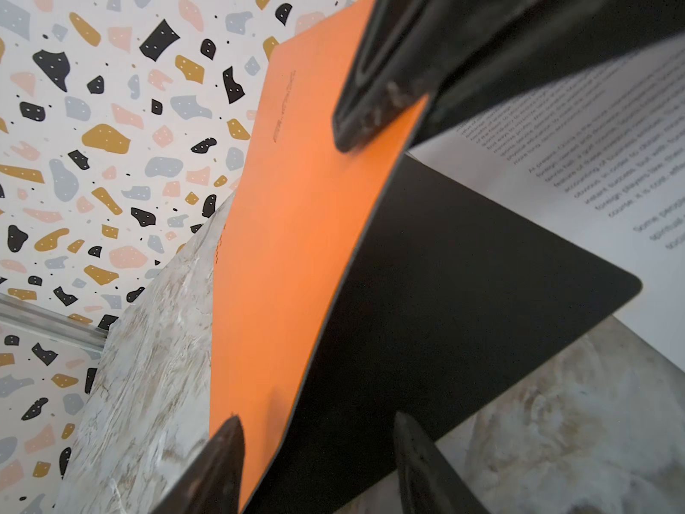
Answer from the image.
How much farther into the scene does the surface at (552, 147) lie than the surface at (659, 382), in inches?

Roughly 2.9 in.

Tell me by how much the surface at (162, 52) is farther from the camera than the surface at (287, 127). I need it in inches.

Just about 9.4 in.

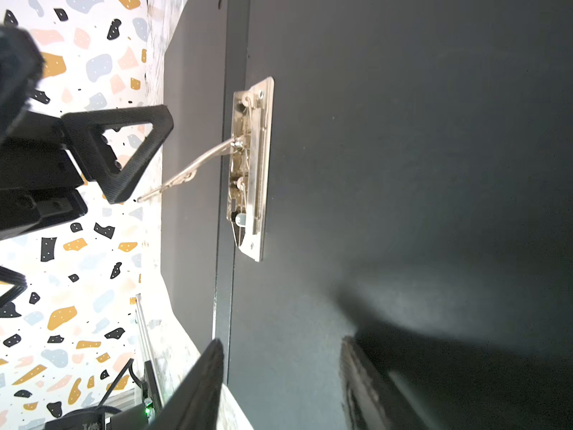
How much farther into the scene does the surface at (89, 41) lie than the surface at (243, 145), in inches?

Roughly 12.2 in.

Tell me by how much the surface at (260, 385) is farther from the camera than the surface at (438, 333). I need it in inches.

Just about 3.0 in.

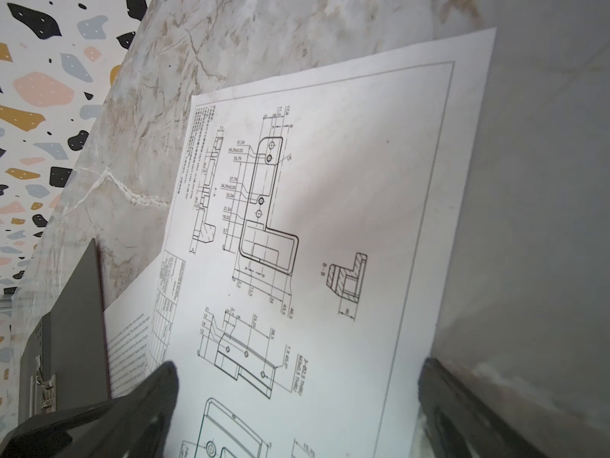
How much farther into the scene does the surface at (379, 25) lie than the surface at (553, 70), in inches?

Roughly 1.4 in.

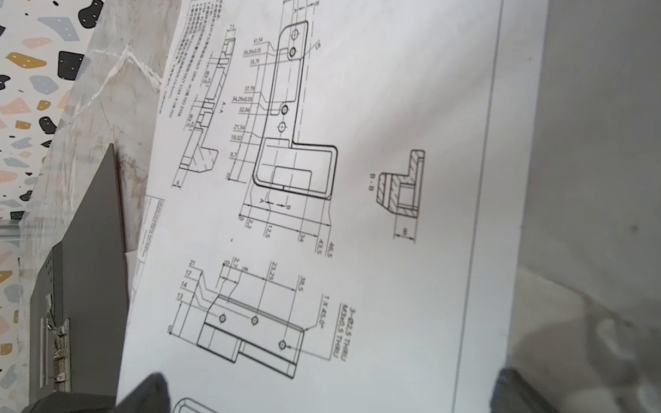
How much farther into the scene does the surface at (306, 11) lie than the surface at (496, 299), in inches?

Roughly 2.2 in.

